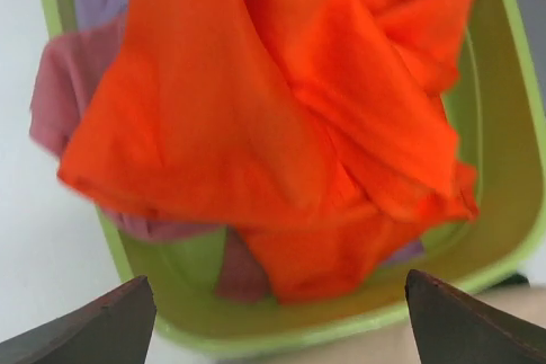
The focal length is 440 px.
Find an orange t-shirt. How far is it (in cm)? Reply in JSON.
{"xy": [294, 100], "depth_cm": 21.4}
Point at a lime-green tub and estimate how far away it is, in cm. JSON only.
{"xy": [517, 196], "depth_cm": 29.4}
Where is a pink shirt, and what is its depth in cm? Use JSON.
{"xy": [63, 89], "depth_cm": 24.2}
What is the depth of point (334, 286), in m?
0.301
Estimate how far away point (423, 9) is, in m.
0.237
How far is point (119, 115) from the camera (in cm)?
21.9
